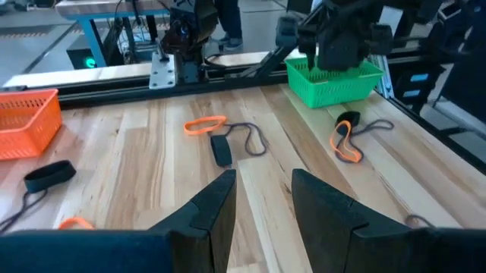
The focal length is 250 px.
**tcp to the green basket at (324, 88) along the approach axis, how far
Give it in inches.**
Approx. 12.9 inches.

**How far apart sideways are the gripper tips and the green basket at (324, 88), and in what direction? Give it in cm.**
Close to 12.5 centimeters to the right.

